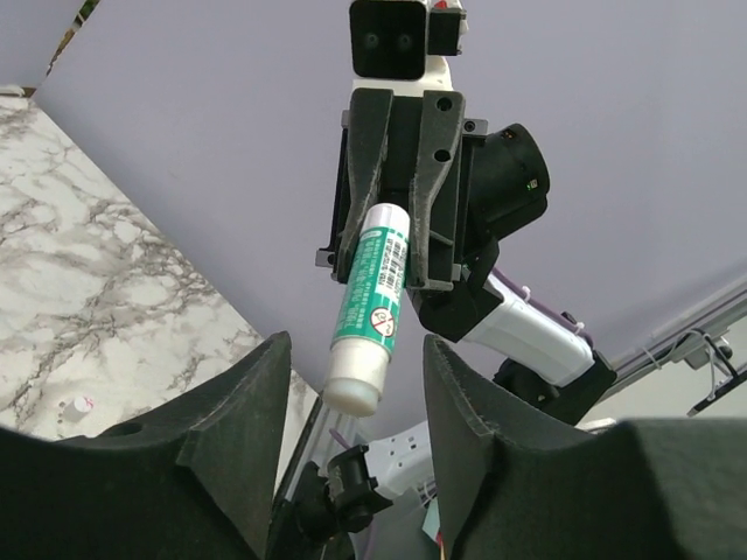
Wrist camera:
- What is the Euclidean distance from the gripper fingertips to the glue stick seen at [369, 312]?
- 0.5 inches
